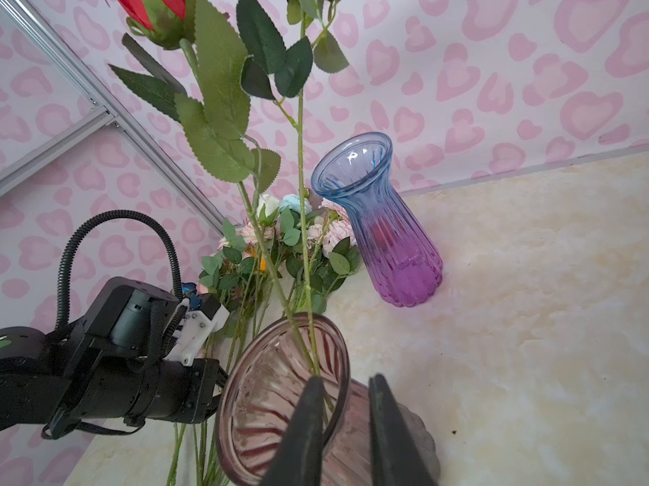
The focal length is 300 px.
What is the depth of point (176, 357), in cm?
33.7
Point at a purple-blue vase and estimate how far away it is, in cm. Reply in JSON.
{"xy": [383, 228], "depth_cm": 34.6}
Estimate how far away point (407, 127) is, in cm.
54.1
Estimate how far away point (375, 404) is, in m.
0.08
